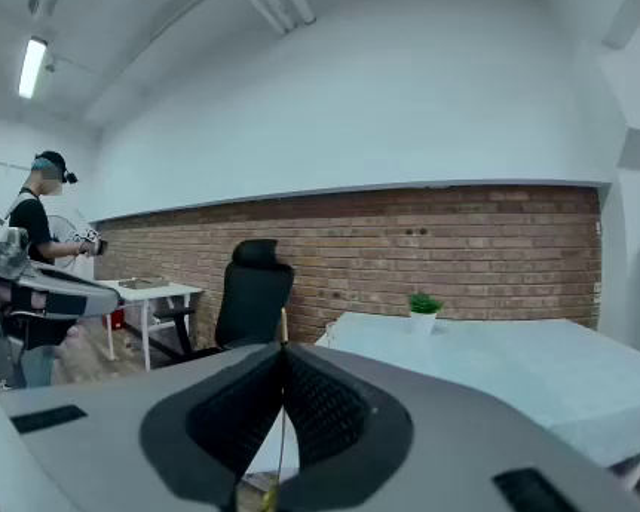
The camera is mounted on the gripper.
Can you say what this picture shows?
It shows a room with a brick-and-white wall, where a person stands on the left near a white desk and a black chair, and a potted plant sits on a pale table to the right.

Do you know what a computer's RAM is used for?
RAM temporarily holds the data and programs that a computer is currently using.

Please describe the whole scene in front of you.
I'm looking into a high-ceilinged room with a long strip of exposed brick below a plain white wall. A person in a dark top and cap stands at the left, holding something near a white desk, with a black office chair further right. On the right, a green plant in a white pot sits on a light-coloured table, and my gripper fills the bottom of the view.

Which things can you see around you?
I can see a person in a cap, a black office chair, a white desk, a table with a light covering, a potted plant, a brick wall and a ceiling light.

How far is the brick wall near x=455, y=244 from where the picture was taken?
Measured from the camera, the brick wall near x=455, y=244 is 1.068m away.

